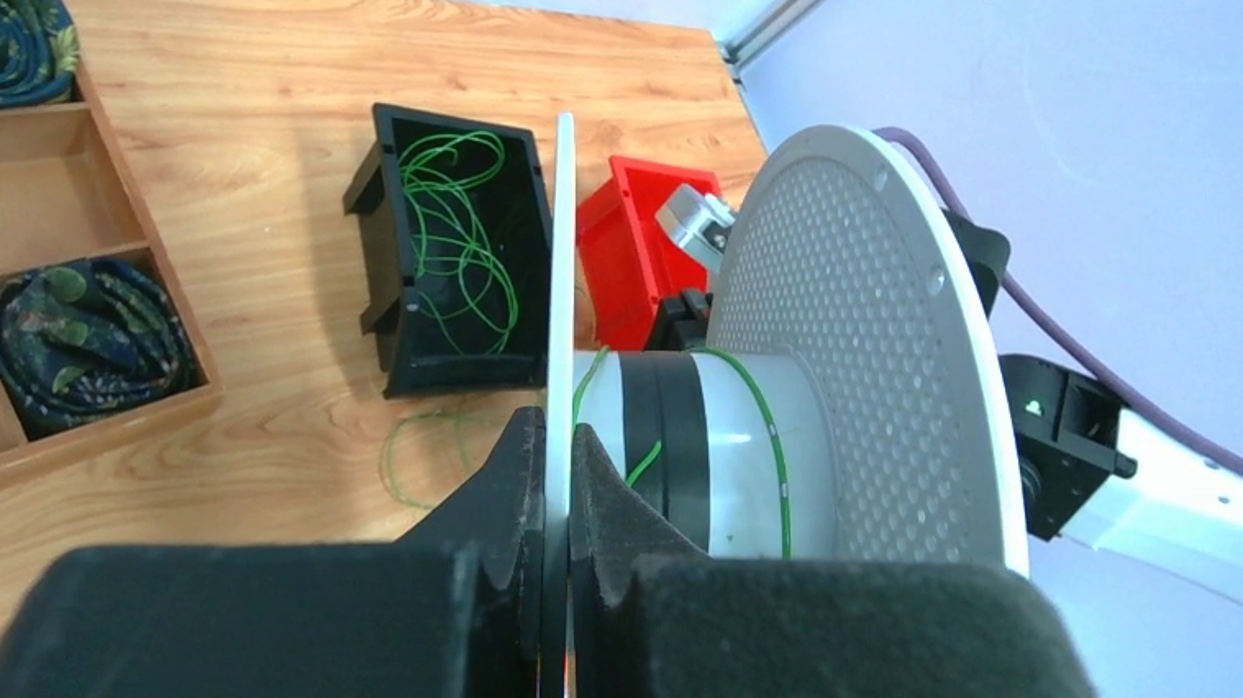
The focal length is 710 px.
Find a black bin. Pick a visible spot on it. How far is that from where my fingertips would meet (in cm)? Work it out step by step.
Where the fingertips would meet: at (557, 433), depth ≈ 14.9 cm
Black bin: at (453, 240), depth ≈ 53.3 cm
Forward = object depth − fingertip depth = 53.3 − 14.9 = 38.4 cm
Right of the fingertips ≈ -8.0 cm
Down from the fingertips ≈ -9.7 cm
Total distance = √(forward² + right² + down²) = √(38.4² + (-8.0)² + (-9.7)²) = 40.4 cm
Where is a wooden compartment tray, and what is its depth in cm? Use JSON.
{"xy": [33, 199], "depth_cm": 38.7}
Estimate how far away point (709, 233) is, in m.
0.331
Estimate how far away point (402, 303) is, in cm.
41.0
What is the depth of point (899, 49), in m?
0.779
